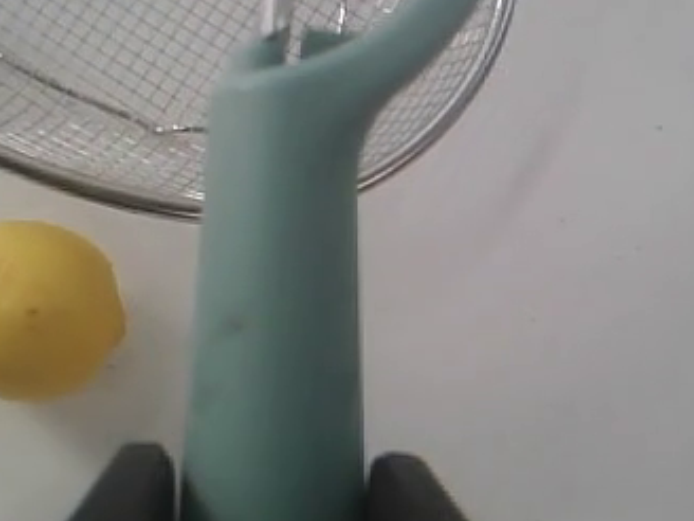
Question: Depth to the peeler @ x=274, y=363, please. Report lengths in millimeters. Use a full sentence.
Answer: From where the picture was taken, the peeler @ x=274, y=363 is about 104 mm away.

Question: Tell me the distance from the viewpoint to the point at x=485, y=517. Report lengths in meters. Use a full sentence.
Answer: The depth of the point at x=485, y=517 is 0.37 m.

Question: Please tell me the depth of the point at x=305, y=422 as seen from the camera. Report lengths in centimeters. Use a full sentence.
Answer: The distance from the camera to the point at x=305, y=422 is 10 cm.

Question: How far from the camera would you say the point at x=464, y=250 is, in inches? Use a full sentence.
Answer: The camera sees the point at x=464, y=250 at a depth of 15 in.

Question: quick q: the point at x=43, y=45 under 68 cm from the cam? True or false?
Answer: true

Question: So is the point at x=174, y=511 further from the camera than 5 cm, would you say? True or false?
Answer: true

